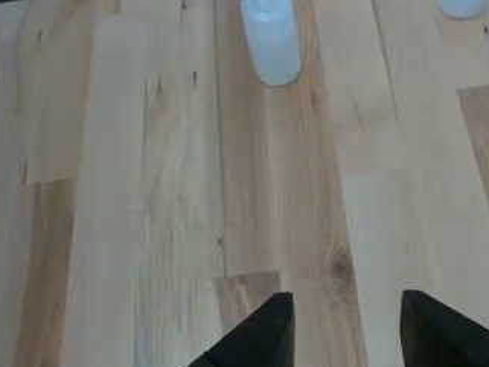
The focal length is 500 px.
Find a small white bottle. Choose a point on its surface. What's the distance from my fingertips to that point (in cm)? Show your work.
Where the fingertips would meet: at (347, 316), depth ~ 11.0 cm
Small white bottle: at (268, 3), depth ~ 30.3 cm
Ahead = object depth - fingertip depth = 30.3 - 11.0 = 19.3 cm
Right of the fingertips ~ -3.0 cm
Down from the fingertips ~ -15.9 cm
Total distance = sqrt(ahead**2 + right**2 + down**2) = sqrt(19.3**2 + (-3.0)**2 + (-15.9)**2) = 25.2 cm
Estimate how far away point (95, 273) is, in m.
0.304
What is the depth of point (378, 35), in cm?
36.6
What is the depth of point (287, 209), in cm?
31.2
